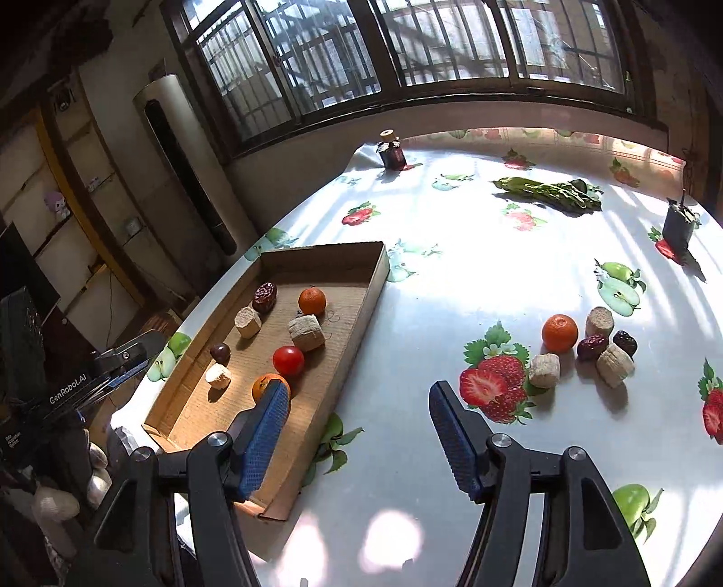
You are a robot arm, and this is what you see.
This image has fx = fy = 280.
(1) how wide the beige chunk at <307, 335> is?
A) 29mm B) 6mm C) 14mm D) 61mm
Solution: A
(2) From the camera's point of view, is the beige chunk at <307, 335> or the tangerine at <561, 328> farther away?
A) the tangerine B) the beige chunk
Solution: B
